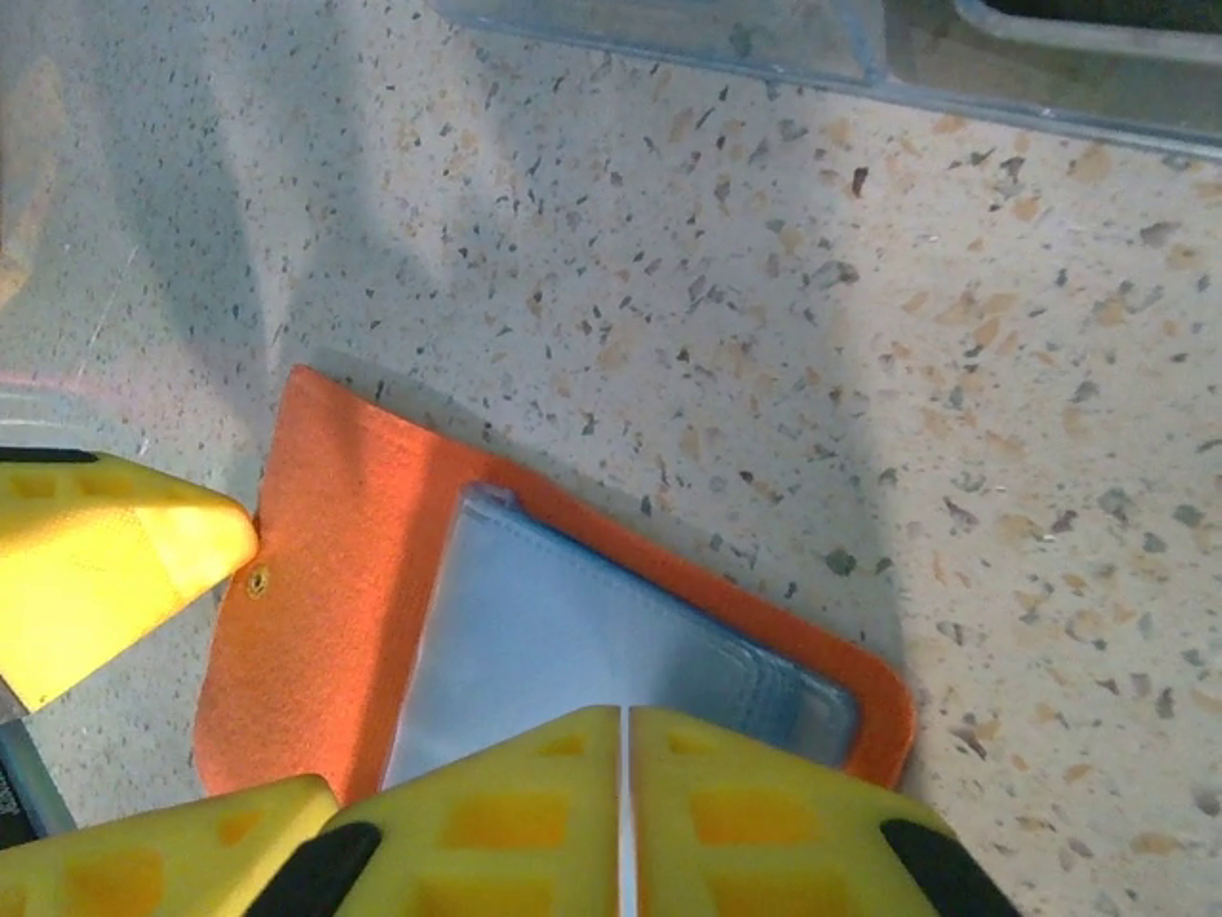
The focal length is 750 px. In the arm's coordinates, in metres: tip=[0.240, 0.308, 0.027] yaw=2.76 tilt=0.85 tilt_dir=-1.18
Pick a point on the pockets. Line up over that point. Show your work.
Pockets: pixel (575, 652)
Going straight down, the gripper lands at: (697, 719)
Error right in the picture ≈ -0.018 m
Error up in the picture ≈ 0.009 m
Picture right, in the arm's axes = (cos(yaw), sin(yaw)) = (cos(2.76), sin(2.76)) = (-0.928, 0.372)
Picture up, in the arm's axes = (-sin(yaw), cos(yaw)) = (-0.372, -0.928)
Move = error right · picture right + error up · picture up = -0.018 · (-0.928, 0.372) + 0.009 · (-0.372, -0.928) = (0.013, -0.015) m
Goal = tip + move = (0.240, 0.308) + (0.013, -0.015) = (0.253, 0.293) m
Length of the move = √(0.013² + (-0.015)²) = 0.01985 m
Lined up before the move (within 0.02 m)? 0.01985 < 0.02, so yes
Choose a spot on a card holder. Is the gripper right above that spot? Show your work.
Card holder: pixel (346, 575)
Going straight down, the gripper lands at: (697, 719)
Error right in the picture ≈ -0.080 m
Error up in the picture ≈ 0.020 m
Picture right, in the arm's axes = (cos(yaw), sin(yaw)) = (cos(2.76), sin(2.76)) = (-0.928, 0.372)
Picture up, in the arm's axes = (-sin(yaw), cos(yaw)) = (-0.372, -0.928)
Move = error right · picture right + error up · picture up = -0.080 · (-0.928, 0.372) + 0.020 · (-0.372, -0.928) = (0.067, -0.048) m
Goal = tip + move = (0.240, 0.308) + (0.067, -0.048) = (0.307, 0.260) m
Length of the move = √(0.067² + (-0.048)²) = 0.082 m
Lined up (within 0.02 m)? 0.082 ≥ 0.02, so no
